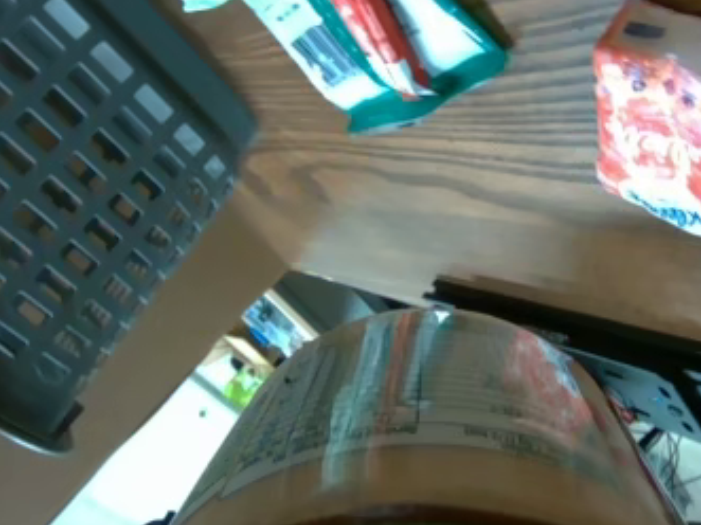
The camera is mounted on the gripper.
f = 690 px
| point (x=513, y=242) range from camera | 16.1 in |
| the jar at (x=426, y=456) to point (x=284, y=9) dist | 12.0 in |
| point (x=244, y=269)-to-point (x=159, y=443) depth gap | 64.4 in |
